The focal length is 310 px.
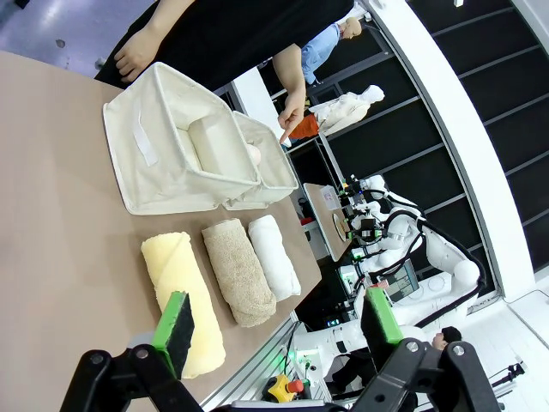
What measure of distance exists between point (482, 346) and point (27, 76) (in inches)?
160.72

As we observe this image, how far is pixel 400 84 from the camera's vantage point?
3.808m

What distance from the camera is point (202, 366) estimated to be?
0.384 meters

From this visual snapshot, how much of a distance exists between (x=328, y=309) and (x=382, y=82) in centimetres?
324.1

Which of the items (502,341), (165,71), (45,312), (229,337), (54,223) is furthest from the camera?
(502,341)

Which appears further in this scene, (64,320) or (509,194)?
(509,194)

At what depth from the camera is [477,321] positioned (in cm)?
329.0

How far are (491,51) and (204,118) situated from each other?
4.325m

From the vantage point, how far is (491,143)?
3.253 meters

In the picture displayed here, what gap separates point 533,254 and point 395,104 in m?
2.844

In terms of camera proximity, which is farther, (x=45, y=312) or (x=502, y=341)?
(x=502, y=341)

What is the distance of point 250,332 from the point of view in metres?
0.624

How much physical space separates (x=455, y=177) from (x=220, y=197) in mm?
4049

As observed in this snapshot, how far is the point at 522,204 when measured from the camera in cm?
314.2

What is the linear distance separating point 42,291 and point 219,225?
1.146 ft

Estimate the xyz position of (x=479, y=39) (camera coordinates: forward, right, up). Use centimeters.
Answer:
(308.2, 279.0, 232.2)

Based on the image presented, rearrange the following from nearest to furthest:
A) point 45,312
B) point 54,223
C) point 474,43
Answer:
point 45,312 < point 54,223 < point 474,43

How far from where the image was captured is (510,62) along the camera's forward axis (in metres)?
2.946

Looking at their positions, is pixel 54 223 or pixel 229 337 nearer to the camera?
pixel 54 223

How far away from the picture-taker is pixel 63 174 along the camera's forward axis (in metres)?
0.362

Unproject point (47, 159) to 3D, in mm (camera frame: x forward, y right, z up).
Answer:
(343, -309, 70)

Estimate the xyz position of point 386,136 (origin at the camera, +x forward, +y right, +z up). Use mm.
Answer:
(4056, 1568, 1026)

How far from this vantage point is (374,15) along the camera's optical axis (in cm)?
369.8
